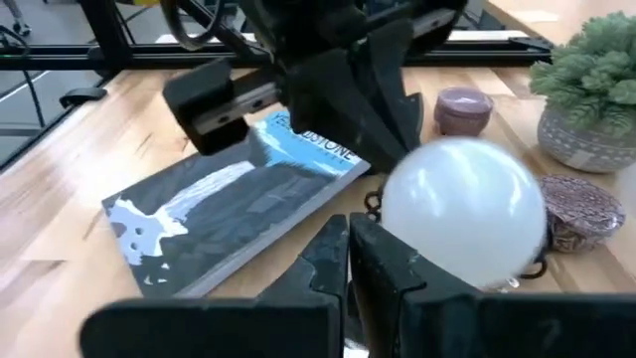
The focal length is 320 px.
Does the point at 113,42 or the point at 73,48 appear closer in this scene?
the point at 113,42

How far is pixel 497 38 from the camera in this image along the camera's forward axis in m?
0.607

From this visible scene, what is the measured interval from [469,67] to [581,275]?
38.9cm

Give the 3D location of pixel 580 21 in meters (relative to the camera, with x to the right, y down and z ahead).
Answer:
(0.579, -0.343, 0.703)

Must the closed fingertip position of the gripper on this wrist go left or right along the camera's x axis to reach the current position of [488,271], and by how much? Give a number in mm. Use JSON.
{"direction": "right", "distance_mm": 52}

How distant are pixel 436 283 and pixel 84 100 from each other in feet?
1.812

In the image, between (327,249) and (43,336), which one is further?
(43,336)

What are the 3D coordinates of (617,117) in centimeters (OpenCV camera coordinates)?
(24.7, -5.0, 26.4)

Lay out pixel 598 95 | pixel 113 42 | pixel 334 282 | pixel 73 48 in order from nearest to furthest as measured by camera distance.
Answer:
pixel 334 282 < pixel 598 95 < pixel 113 42 < pixel 73 48

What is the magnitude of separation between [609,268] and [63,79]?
0.736m

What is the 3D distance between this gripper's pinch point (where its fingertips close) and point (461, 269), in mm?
45

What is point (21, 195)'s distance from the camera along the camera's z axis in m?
0.315

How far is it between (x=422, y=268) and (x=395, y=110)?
10.6 centimetres

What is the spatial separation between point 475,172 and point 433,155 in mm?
17

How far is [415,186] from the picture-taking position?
12.6cm

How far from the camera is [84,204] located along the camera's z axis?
12.01 inches

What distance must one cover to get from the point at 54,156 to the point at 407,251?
1.412 feet

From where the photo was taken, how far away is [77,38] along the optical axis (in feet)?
8.863

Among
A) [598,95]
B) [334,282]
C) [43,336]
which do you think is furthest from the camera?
[598,95]

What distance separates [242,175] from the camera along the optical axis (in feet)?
0.997

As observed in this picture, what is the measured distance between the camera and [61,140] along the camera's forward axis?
386 millimetres

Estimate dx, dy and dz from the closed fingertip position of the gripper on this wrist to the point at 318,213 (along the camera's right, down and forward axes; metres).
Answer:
(-0.009, 0.013, 0.178)

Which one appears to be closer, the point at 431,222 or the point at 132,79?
the point at 431,222

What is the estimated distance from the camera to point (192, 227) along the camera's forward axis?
0.260 metres

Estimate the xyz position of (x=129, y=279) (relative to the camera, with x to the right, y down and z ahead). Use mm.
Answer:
(-141, 77, 242)

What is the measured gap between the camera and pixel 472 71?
1.686 feet

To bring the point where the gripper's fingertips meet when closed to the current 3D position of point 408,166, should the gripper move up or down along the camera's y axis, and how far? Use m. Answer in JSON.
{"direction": "up", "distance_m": 0.023}
